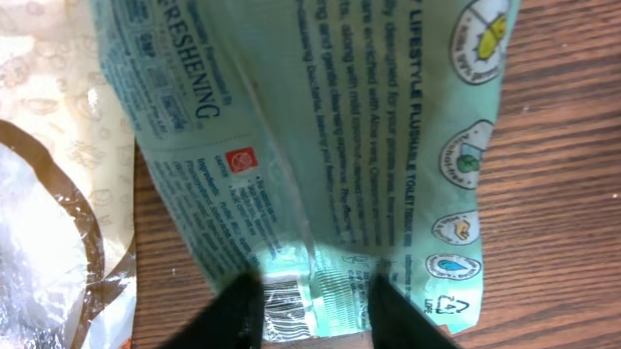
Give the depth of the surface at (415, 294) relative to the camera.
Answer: approx. 9.1 centimetres
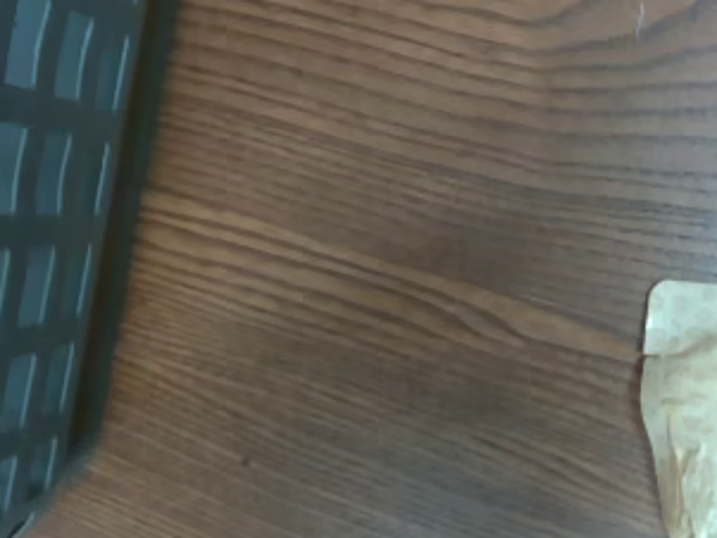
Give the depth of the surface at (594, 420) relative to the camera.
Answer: approx. 27.7 centimetres
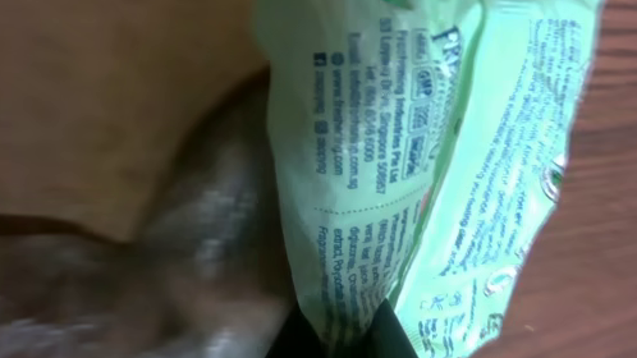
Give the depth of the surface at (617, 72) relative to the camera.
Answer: approx. 11.7 centimetres
